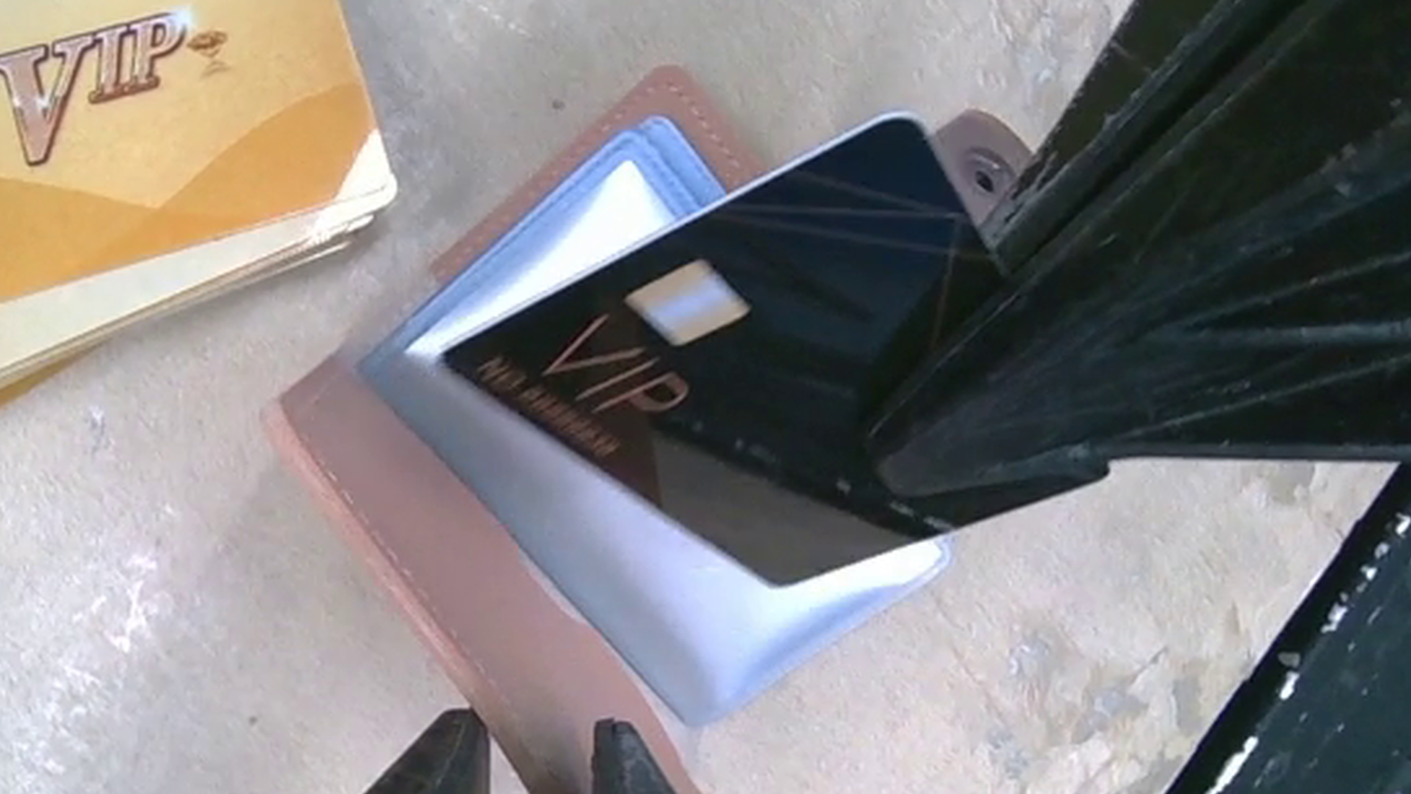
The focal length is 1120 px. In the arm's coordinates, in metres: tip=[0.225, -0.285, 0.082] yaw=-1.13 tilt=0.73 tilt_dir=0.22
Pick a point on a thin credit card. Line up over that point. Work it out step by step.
Thin credit card: pixel (35, 102)
Where the gripper would land: (538, 737)
Offset right in the picture ≈ -0.069 m
Offset up in the picture ≈ 0.087 m
Picture right, in the arm's axes = (cos(yaw), sin(yaw)) = (cos(-1.13), sin(-1.13)) = (0.427, -0.904)
Picture up, in the arm's axes = (-sin(yaw), cos(yaw)) = (0.904, 0.427)
Move = offset right × picture right + offset up × picture up = -0.069 × (0.427, -0.904) + 0.087 × (0.904, 0.427) = (0.049, 0.100) m
New position = tip + move = (0.225, -0.285) + (0.049, 0.100) = (0.274, -0.185) m
Distance to move = √(0.049² + 0.100²) = 0.111 m
Already lined up (within 0.02 m)? 0.111 ≥ 0.02, so no
